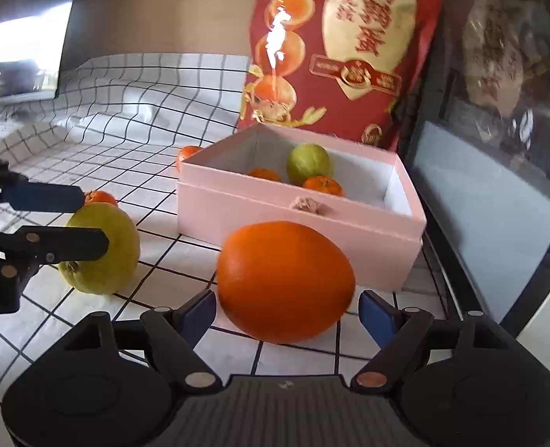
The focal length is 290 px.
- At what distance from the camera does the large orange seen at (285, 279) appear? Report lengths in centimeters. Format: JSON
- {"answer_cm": 13.4}
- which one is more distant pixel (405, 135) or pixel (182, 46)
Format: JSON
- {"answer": "pixel (182, 46)"}
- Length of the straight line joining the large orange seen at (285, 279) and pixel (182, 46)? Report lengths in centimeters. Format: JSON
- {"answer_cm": 52.1}
